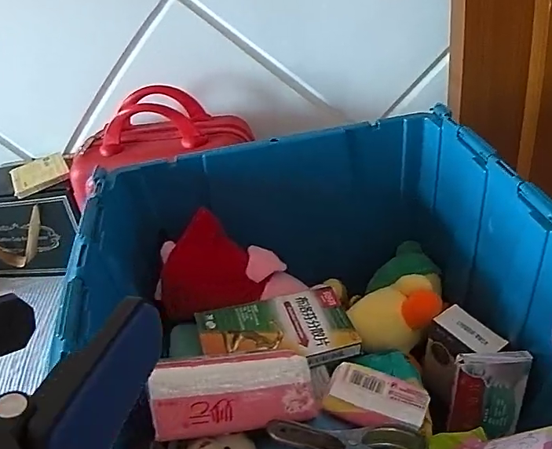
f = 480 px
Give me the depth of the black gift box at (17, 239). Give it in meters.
0.797 meters
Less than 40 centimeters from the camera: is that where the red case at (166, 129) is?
No
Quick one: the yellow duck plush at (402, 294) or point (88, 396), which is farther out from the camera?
The yellow duck plush at (402, 294)
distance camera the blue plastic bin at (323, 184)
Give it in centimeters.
56.1 centimeters
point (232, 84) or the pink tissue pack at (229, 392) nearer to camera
The pink tissue pack at (229, 392)
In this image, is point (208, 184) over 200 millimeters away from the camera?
Yes
